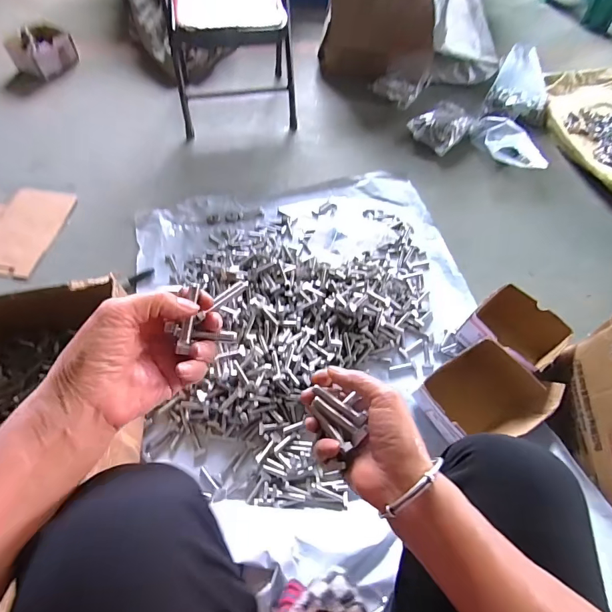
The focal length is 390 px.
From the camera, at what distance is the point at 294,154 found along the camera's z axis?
1093mm

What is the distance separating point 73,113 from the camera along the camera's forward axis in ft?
3.94

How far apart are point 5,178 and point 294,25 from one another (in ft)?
3.95

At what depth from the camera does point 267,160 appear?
1.08 m

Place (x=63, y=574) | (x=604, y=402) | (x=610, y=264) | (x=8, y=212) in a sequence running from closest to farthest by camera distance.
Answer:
(x=63, y=574) → (x=604, y=402) → (x=610, y=264) → (x=8, y=212)

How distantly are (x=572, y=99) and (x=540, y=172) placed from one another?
1.462 ft

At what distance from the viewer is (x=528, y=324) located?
762 mm

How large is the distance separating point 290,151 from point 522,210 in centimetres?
63.0

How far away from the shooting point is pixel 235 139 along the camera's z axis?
1.14 m

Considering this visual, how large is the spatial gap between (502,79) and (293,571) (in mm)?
1276

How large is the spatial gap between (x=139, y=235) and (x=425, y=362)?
713 millimetres

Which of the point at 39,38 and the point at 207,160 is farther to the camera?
the point at 39,38

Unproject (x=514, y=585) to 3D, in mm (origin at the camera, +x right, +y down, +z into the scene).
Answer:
(131, 176, 243)

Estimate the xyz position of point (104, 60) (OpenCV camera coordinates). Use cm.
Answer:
(-72.4, -88.2, 138.9)

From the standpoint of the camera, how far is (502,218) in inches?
38.04

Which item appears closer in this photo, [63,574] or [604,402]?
[63,574]

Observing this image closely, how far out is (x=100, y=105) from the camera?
1.22 metres

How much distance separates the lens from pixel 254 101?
49.47 inches

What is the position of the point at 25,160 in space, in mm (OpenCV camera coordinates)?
(-785, -406, 1080)

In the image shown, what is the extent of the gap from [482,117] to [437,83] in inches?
11.90

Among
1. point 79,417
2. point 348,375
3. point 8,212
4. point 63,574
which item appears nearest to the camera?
point 63,574

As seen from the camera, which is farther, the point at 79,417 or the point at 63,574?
the point at 79,417

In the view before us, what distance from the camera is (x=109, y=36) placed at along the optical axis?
1501mm
